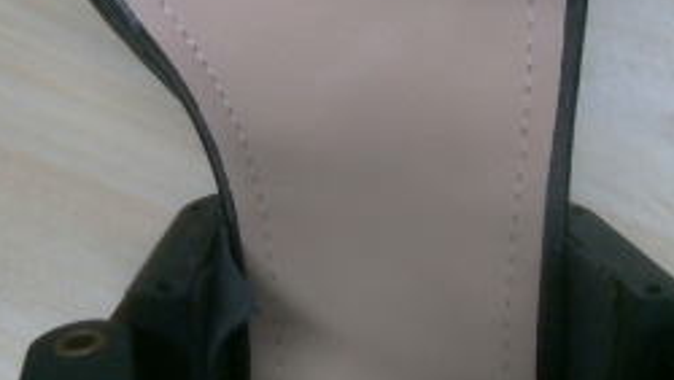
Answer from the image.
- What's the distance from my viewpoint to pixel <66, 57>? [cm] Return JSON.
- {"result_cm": 16.8}
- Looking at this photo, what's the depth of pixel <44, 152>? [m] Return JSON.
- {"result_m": 0.169}
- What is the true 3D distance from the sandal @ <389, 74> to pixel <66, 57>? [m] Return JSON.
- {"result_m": 0.120}
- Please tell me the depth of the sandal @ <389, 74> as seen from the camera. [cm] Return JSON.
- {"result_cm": 8.7}
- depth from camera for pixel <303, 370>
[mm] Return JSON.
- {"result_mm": 91}
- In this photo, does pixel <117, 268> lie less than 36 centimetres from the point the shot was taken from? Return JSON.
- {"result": true}
